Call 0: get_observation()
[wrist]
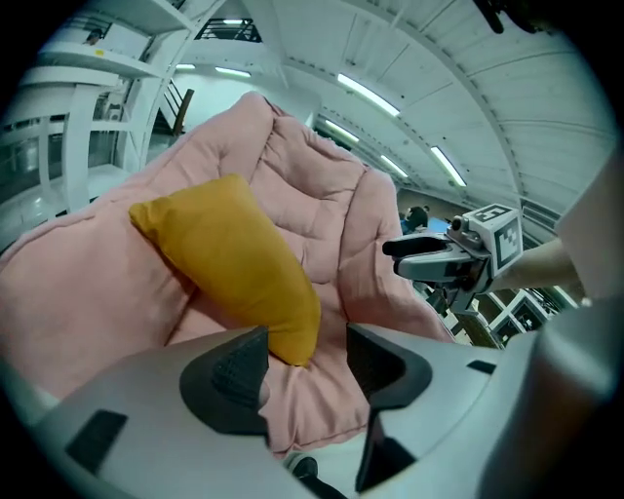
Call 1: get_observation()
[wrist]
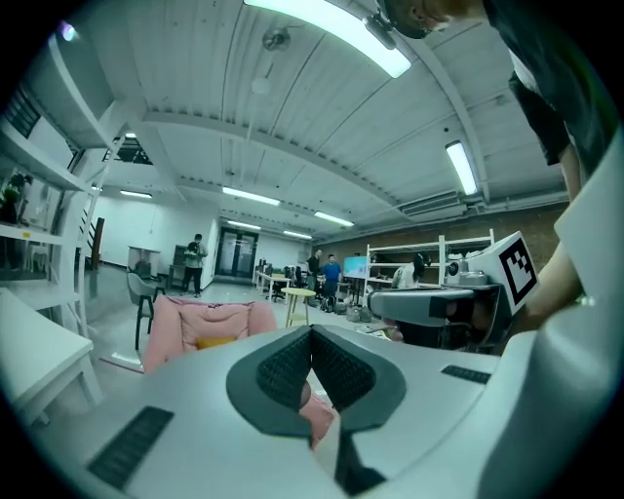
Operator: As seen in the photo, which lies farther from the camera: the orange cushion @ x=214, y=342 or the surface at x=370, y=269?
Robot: The surface at x=370, y=269
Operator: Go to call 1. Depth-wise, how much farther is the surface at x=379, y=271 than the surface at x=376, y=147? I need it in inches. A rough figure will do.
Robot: About 91 inches
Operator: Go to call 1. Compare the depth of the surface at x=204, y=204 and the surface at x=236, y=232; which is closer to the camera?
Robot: The surface at x=204, y=204
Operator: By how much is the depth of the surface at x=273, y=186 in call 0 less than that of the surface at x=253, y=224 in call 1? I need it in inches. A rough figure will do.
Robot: 192 inches
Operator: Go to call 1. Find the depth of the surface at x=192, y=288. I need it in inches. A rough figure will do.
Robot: About 140 inches
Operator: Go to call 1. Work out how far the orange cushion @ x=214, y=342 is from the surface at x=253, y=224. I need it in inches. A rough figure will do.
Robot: About 206 inches
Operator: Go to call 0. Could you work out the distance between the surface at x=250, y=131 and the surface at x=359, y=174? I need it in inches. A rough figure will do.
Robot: About 16 inches
